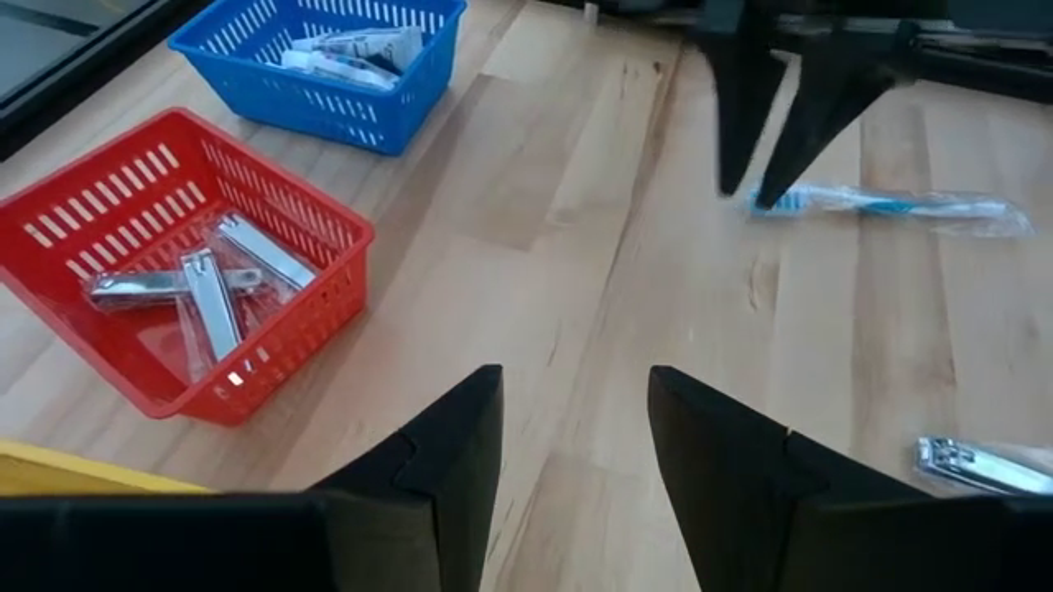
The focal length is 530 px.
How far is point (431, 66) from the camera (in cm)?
33.8
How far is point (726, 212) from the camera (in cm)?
33.0
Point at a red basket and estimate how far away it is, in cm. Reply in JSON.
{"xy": [115, 214], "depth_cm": 27.6}
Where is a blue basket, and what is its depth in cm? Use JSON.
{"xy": [232, 41], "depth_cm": 35.1}
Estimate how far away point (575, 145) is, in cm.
35.9
